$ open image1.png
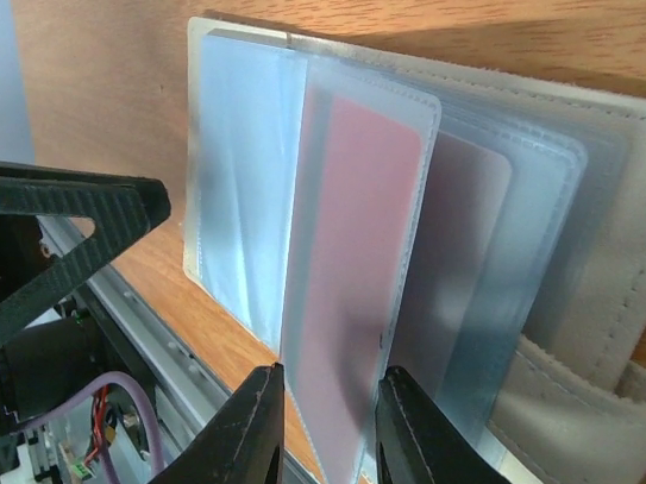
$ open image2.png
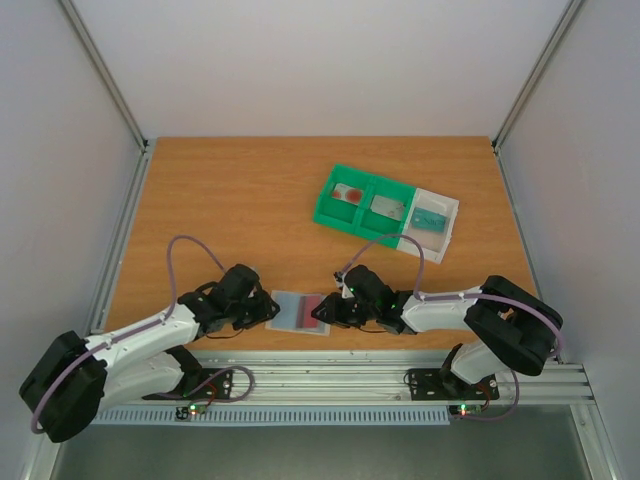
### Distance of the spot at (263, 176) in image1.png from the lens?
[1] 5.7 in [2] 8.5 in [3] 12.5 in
1

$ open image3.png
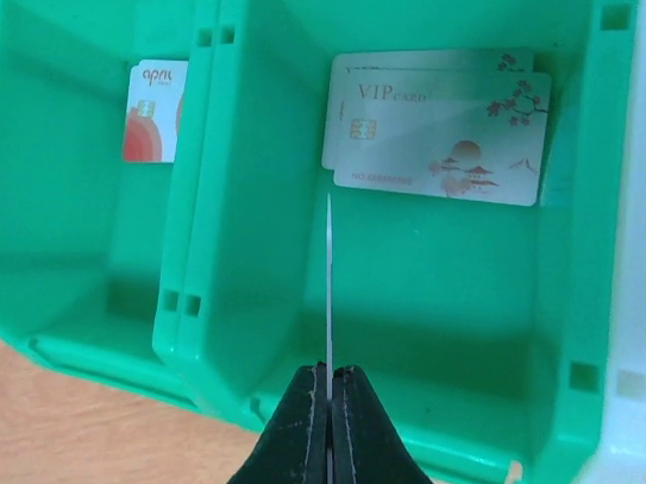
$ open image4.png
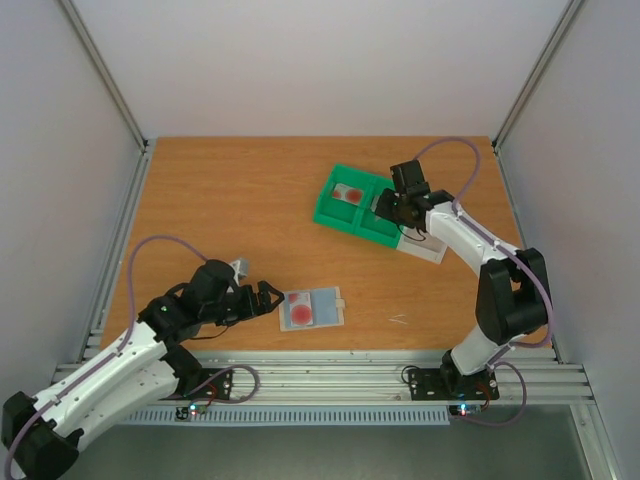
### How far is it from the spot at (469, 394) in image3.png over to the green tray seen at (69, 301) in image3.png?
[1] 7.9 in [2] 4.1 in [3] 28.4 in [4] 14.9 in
1

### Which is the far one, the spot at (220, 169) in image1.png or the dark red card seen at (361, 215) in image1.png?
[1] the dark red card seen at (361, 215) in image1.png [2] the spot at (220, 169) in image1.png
2

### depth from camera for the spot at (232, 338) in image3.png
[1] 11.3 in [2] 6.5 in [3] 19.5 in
2

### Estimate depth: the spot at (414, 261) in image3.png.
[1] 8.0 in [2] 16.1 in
1

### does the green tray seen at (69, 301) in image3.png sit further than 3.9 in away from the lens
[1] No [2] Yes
2

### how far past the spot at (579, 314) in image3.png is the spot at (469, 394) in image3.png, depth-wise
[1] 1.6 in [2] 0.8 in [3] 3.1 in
3

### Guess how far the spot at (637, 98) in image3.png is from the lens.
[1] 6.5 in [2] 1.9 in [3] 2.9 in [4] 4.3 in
4

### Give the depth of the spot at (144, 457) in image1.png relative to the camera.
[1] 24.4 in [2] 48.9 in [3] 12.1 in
3

